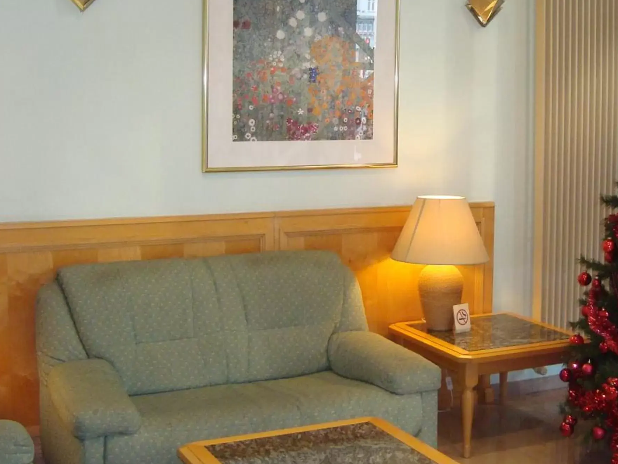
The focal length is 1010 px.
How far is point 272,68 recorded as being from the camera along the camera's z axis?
4.44 meters

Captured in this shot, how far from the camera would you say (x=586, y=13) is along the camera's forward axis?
16.4 ft

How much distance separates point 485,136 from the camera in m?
4.95

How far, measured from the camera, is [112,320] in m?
3.95

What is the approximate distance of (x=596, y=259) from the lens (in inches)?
203

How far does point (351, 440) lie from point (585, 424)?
1.72 metres

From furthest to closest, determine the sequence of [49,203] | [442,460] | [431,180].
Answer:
[431,180] → [49,203] → [442,460]

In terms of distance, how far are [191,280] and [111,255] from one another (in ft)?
1.23

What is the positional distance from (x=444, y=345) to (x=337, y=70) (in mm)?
1326

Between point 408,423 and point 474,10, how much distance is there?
2073 millimetres

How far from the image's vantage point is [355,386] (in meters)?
3.95

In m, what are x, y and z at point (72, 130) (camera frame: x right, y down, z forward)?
(-0.96, -0.41, 4.15)

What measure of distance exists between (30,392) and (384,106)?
1.99 meters

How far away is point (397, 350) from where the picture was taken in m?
4.07

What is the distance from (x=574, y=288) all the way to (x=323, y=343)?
1.59 m

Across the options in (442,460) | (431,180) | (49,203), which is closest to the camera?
(442,460)

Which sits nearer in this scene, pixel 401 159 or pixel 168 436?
pixel 168 436

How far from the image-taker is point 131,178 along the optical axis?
427cm

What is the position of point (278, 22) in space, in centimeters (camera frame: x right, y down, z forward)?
(-13, -92, 443)

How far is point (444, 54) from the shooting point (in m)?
4.81

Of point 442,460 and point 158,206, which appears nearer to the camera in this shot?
point 442,460

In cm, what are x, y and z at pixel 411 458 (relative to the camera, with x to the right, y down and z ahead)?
(31, 69, 309)
